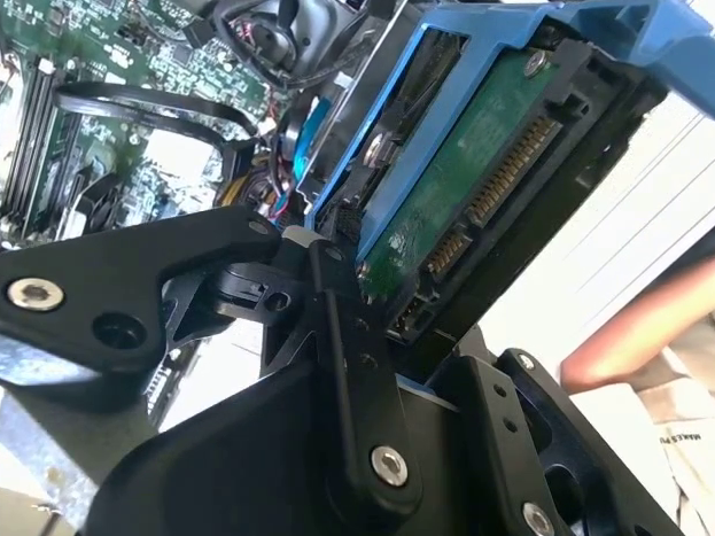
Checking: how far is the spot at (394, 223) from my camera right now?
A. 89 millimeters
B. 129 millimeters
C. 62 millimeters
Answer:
B
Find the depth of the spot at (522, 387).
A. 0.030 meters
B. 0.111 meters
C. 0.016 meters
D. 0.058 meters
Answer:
B
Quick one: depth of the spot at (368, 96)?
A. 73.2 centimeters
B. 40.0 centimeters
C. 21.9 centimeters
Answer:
C
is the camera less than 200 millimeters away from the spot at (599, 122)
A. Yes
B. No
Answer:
A
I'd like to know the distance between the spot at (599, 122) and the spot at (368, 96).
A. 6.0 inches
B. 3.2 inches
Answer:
A
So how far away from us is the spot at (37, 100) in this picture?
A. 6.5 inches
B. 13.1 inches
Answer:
B
